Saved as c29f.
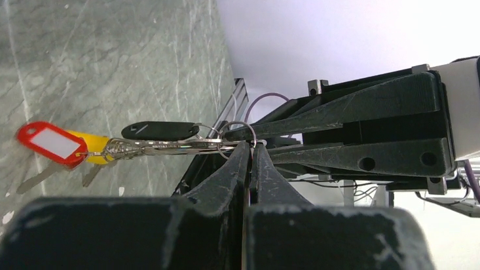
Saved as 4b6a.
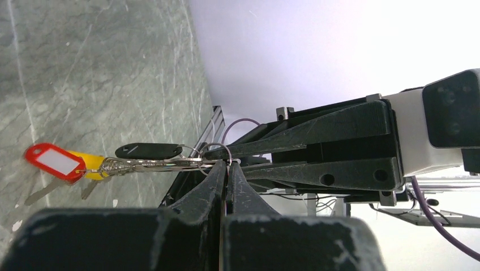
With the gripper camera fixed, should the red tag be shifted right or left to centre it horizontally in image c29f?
Right.
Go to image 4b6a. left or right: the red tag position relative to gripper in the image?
Left.
